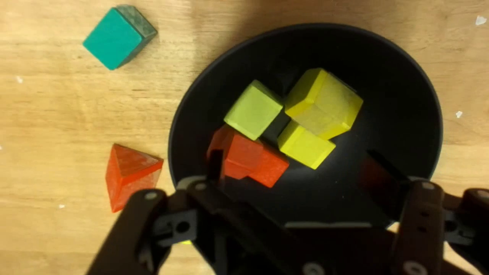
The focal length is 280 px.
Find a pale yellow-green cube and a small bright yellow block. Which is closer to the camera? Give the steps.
Pale yellow-green cube: at (253, 111), depth ≈ 19.9 cm
Small bright yellow block: at (305, 148), depth ≈ 22.0 cm
Depths: 19.9 < 22.0
Closer to the camera: pale yellow-green cube
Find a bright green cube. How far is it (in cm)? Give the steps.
Location: (113, 38)
Endpoints: (97, 59), (141, 13)
Size in the image = sqrt((141 - 97)^2 + (59 - 13)^2) = 64 px
Physical size ≈ 4.3 cm
Depth = focal length * physical size / size in the image = 280 * 4.3 / 64 = 18.8 cm
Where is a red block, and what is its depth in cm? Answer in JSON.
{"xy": [242, 155], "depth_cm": 20.8}
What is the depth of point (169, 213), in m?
0.108
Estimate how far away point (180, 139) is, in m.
0.180
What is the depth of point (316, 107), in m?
0.186
